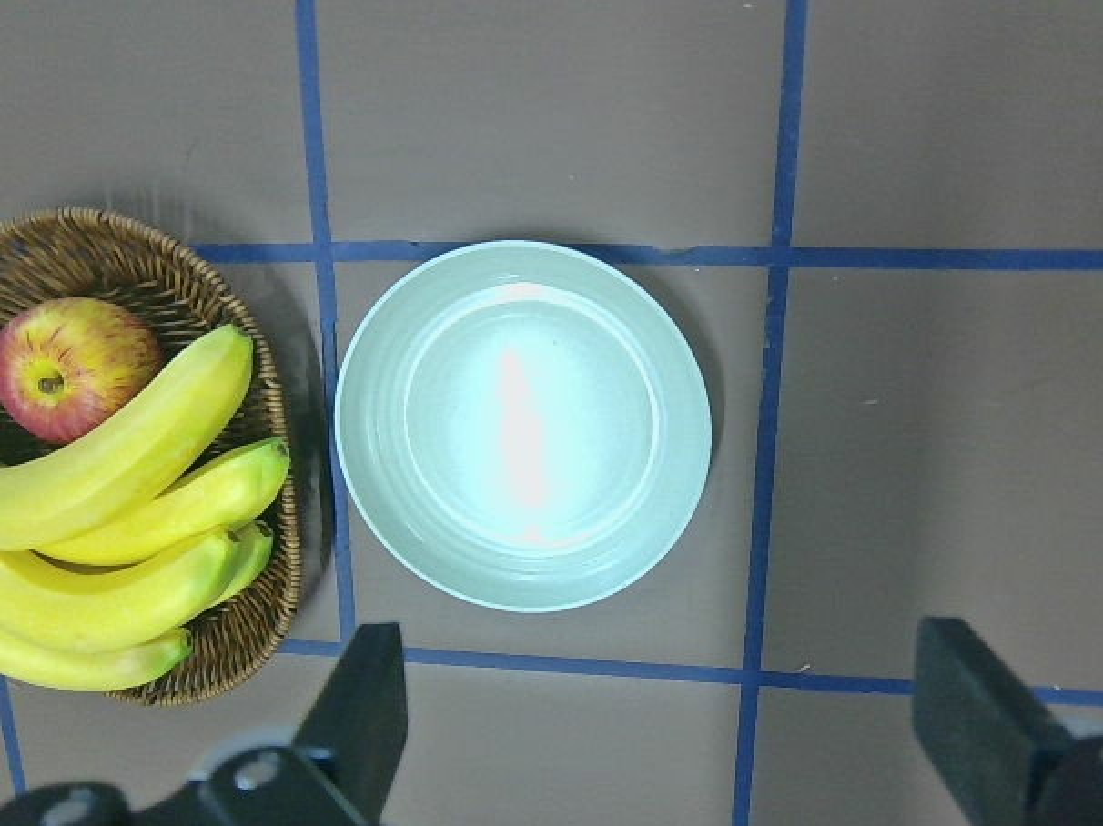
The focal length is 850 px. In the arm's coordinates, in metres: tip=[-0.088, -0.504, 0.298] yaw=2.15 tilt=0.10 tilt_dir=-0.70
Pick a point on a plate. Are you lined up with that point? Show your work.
Plate: pixel (523, 421)
Going straight down, the gripper lands at: (684, 380)
Error right in the image ≈ -0.087 m
Error up in the image ≈ -0.025 m
Image right, in the arm's axes = (cos(yaw), sin(yaw)) = (cos(2.15), sin(2.15)) = (-0.547, 0.837)
Image up, in the arm's axes = (-sin(yaw), cos(yaw)) = (-0.837, -0.547)
Move = error right · image right + error up · image up = -0.087 · (-0.547, 0.837) + (-0.025) · (-0.837, -0.547) = (0.069, -0.059) m
Goal = tip + move = (-0.088, -0.504) + (0.069, -0.059) = (-0.019, -0.563) m
Length of the move = √(0.069² + (-0.059)²) = 0.091 m
Lined up (within 0.02 m)? 0.091 ≥ 0.02, so no
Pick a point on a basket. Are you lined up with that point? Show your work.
Basket: pixel (70, 251)
Going straight down, the gripper lands at: (684, 380)
Error right in the image ≈ -0.319 m
Error up in the image ≈ 0.069 m
Image right, in the arm's axes = (cos(yaw), sin(yaw)) = (cos(2.15), sin(2.15)) = (-0.547, 0.837)
Image up, in the arm's axes = (-sin(yaw), cos(yaw)) = (-0.837, -0.547)
Move = error right · image right + error up · image up = -0.319 · (-0.547, 0.837) + 0.069 · (-0.837, -0.547) = (0.117, -0.305) m
Goal = tip + move = (-0.088, -0.504) + (0.117, -0.305) = (0.029, -0.809) m
Length of the move = √(0.117² + (-0.305)²) = 0.327 m
Lined up (within 0.02 m)? 0.327 ≥ 0.02, so no
